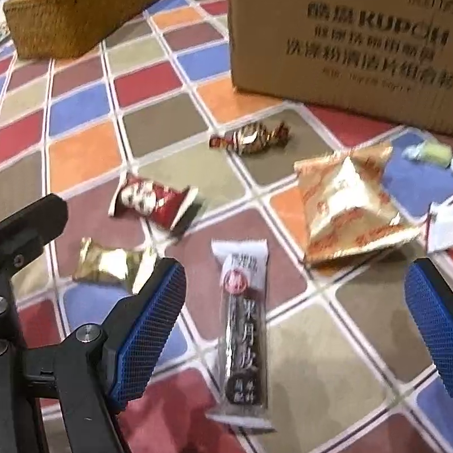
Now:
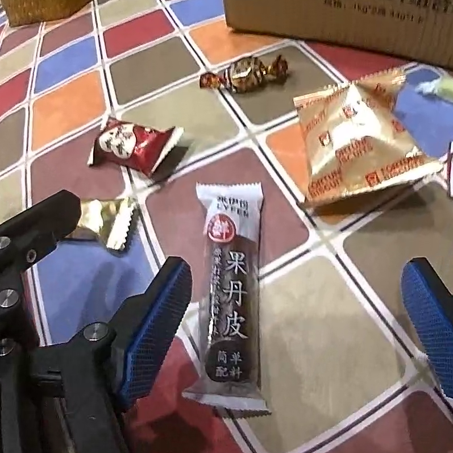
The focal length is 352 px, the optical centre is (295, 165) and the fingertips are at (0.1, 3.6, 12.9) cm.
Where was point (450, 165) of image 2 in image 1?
[429, 225]
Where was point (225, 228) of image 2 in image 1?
[239, 281]
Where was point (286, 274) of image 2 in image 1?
[288, 317]
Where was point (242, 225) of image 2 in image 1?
[252, 278]
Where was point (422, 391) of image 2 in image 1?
[400, 413]
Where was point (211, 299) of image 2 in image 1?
[228, 339]
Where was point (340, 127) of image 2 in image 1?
[335, 197]
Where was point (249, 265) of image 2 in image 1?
[258, 310]
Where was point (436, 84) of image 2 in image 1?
[421, 149]
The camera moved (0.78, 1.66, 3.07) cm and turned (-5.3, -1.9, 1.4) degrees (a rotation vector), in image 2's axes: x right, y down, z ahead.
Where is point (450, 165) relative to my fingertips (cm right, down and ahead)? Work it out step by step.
Same point in image 1: (429, 225)
Lens distortion: too large to triangulate
Depth by eye ≈ 18.2 cm
Right of the camera ≈ 8.6 cm
Down from the camera ≈ 0.0 cm
Offset = (right, down, depth) - fingertips = (8.6, 0.0, 18.2) - (0.1, 3.6, 12.9) = (8.5, -3.6, 5.3) cm
Between the fingers? no
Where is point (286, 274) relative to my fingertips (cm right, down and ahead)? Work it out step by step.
Same point in image 1: (288, 317)
Lens distortion: large, but it mostly cancels out here
Without the rotation = (288, 317) rotated by (5.3, 1.9, -1.4) degrees = (303, 280)
Shift in x = 303 - 286 = 17 px
Pixels from centre = 303 - 295 = 8 px
Depth = (focal length · move right - pixels from centre · move ahead) / shift = (352 · 0.78 - 8 · 3.07) / 17 = (274.56 - 24.56) / 17 = 250 / 17 = 14.7 cm
Right of the camera = (x - centre x) · depth / focal length = (286 - 295) · 14.7 / 352 = -0.4 cm
Down from the camera = (y - centre y) · depth / focal length = (274 - 165) · 14.7 / 352 = 4.6 cm
Offset = (right, down, depth) - fingertips = (-0.4, 4.6, 14.7) - (0.1, 3.6, 12.9) = (-0.5, 1.0, 1.8) cm
Between the fingers? maybe
